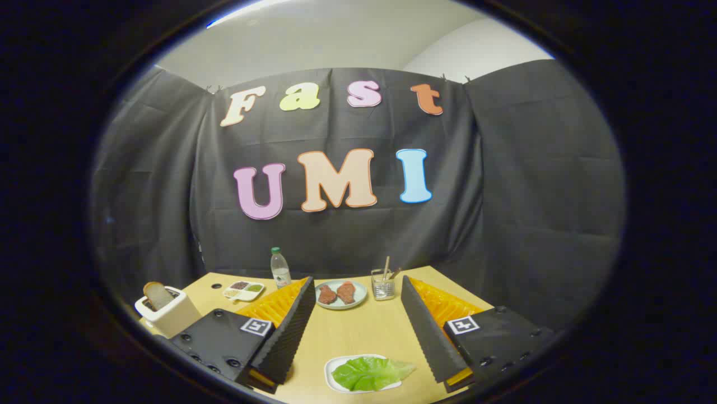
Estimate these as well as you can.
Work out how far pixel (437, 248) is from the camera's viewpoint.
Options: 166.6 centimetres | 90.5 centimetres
90.5 centimetres
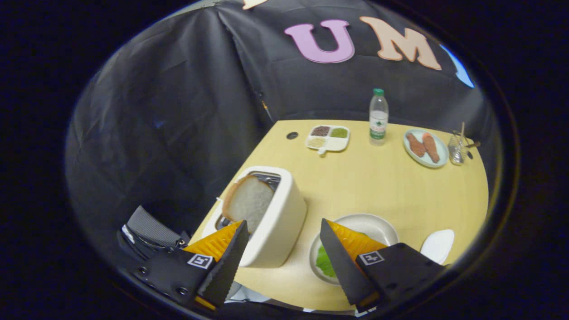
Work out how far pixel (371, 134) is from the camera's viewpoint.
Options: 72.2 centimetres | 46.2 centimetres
46.2 centimetres
